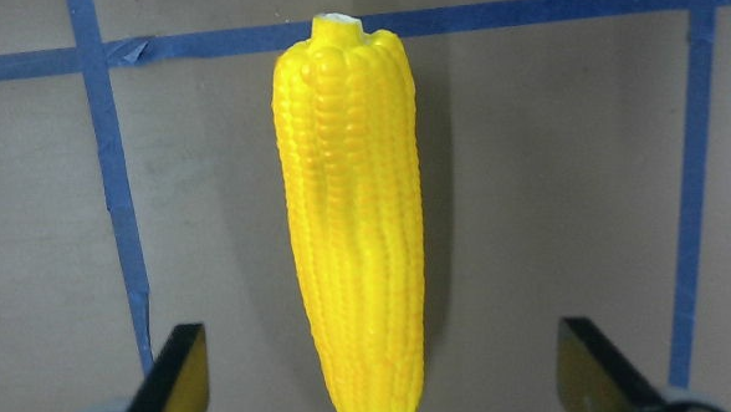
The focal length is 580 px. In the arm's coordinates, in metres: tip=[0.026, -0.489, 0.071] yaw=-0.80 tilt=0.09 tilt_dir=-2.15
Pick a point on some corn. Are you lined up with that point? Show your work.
Corn: at (342, 86)
Where the gripper would land: (369, 277)
Offset right in the image ≈ -0.007 m
Offset up in the image ≈ 0.066 m
Image right, in the arm's axes = (cos(yaw), sin(yaw)) = (cos(-0.80), sin(-0.80)) = (0.697, -0.717)
Image up, in the arm's axes = (-sin(yaw), cos(yaw)) = (0.717, 0.697)
Move = offset right · image right + offset up · image up = -0.007 · (0.697, -0.717) + 0.066 · (0.717, 0.697) = (0.042, 0.051) m
Target = tip + move = (0.026, -0.489) + (0.042, 0.051) = (0.068, -0.438) m
Distance to move = √(0.042² + 0.051²) = 0.066 m
Lined up (within 0.02 m)? 0.066 ≥ 0.02, so no
